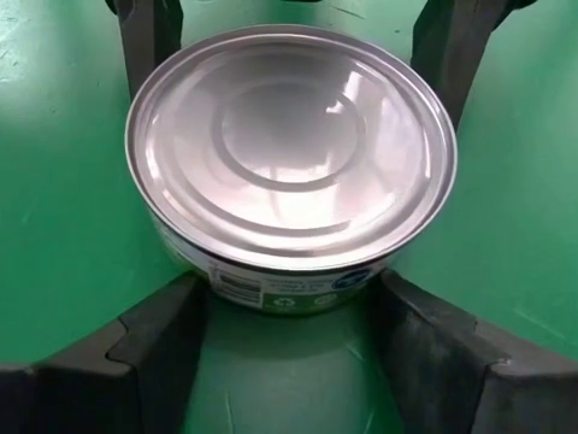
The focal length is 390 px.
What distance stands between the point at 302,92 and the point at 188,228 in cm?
5.2

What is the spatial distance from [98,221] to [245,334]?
0.064 metres

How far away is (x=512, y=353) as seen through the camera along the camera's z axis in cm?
6.4

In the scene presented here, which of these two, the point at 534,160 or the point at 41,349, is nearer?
the point at 41,349

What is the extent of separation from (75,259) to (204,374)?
0.058 m

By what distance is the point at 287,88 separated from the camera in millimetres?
112

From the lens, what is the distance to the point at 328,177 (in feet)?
0.320

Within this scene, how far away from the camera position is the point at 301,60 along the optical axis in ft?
0.383

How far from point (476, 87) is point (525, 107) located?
20 mm

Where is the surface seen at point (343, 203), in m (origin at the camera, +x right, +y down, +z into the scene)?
(0.013, -0.003, 0.094)

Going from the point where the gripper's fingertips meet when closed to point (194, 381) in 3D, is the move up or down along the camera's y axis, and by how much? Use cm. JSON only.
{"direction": "down", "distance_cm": 2.2}

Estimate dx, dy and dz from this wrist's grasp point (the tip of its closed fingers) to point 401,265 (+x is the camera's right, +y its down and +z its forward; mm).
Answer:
(33, -6, 9)

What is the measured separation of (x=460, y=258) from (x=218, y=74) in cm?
9.0

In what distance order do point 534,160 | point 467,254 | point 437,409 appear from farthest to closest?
point 534,160 → point 467,254 → point 437,409

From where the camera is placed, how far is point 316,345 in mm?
107

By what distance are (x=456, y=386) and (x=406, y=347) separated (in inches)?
0.66

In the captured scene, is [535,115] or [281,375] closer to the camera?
[281,375]

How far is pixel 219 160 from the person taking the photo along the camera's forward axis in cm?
9.8

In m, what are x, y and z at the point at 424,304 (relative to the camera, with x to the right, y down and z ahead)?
(0.028, 0.018, 0.083)

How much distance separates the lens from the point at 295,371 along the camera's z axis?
102mm

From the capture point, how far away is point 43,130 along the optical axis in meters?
0.135

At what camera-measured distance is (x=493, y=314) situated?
0.374ft

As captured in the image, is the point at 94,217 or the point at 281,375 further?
the point at 94,217

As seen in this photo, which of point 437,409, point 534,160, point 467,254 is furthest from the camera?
point 534,160

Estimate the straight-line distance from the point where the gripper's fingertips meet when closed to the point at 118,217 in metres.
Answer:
0.063

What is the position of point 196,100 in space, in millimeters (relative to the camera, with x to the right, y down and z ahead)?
(-25, -32, 105)

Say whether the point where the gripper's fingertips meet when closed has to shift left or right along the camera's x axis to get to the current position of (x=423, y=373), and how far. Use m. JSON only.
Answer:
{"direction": "right", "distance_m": 0.026}
